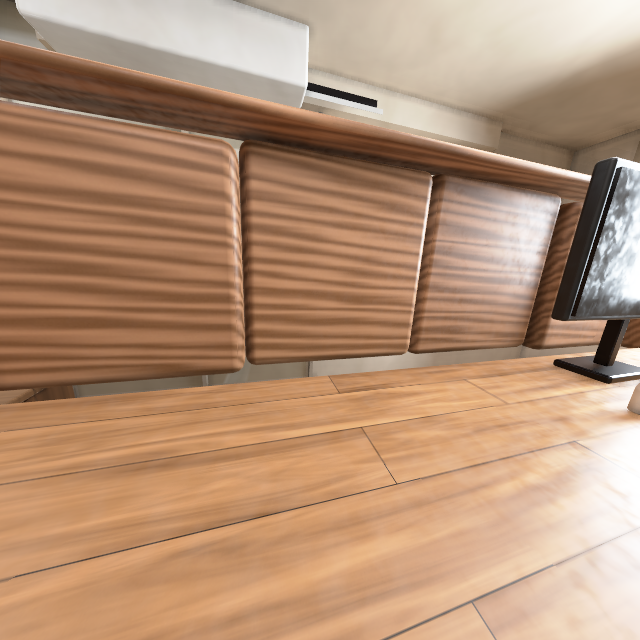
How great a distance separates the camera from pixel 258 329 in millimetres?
821

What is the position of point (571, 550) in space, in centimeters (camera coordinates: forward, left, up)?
(29.8, -33.0, -30.3)

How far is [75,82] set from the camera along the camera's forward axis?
51.9 cm

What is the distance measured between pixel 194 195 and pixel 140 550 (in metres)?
0.734

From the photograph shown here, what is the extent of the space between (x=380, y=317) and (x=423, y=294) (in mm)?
222

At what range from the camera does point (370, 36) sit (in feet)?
4.283

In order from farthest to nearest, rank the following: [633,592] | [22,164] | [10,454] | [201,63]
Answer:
[201,63] → [22,164] → [10,454] → [633,592]

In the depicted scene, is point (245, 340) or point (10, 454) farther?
point (245, 340)

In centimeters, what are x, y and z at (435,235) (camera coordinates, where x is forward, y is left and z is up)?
(92.2, -46.9, 34.3)

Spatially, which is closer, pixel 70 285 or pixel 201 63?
pixel 70 285

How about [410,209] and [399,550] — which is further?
[410,209]

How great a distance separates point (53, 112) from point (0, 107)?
0.091 meters

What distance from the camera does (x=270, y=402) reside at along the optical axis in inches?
23.03

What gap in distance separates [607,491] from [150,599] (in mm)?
679

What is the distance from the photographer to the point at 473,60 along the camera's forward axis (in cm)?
142.5

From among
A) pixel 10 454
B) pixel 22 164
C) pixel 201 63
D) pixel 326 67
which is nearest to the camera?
pixel 10 454

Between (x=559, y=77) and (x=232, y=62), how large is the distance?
2.107 meters

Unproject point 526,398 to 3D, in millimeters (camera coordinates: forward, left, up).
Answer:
(659, -600, -228)

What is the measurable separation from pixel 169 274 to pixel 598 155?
3.853m

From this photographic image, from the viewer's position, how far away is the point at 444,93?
1700 millimetres

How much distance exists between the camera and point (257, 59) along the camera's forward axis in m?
1.238

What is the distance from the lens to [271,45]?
4.068 feet

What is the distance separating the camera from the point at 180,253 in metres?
0.656
